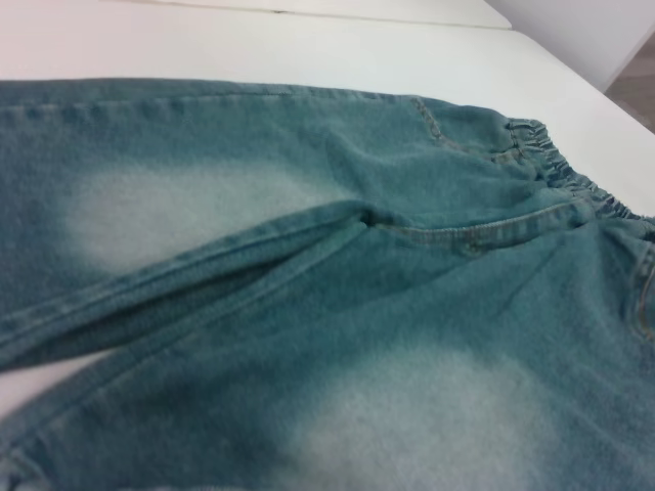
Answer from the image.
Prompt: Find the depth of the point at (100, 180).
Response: about 308mm

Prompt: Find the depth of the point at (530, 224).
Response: about 425mm

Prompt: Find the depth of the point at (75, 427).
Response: about 209mm

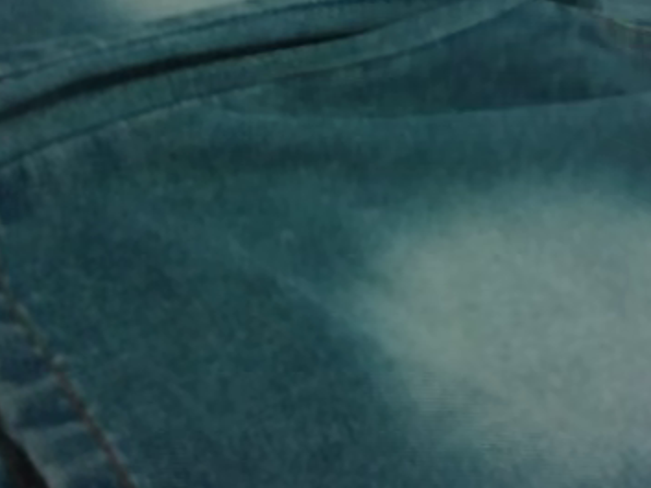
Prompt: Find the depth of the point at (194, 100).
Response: about 275mm

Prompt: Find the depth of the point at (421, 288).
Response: about 283mm

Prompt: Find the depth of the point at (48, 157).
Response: about 244mm

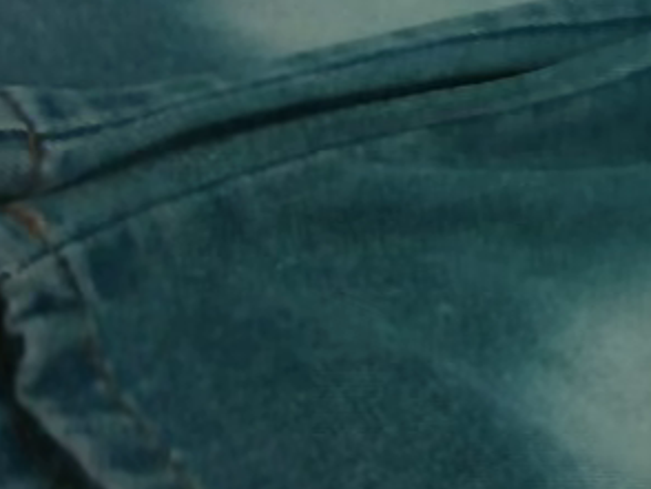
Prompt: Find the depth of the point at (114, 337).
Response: about 239mm

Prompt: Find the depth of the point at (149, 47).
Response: about 304mm

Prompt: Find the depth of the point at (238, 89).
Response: about 275mm

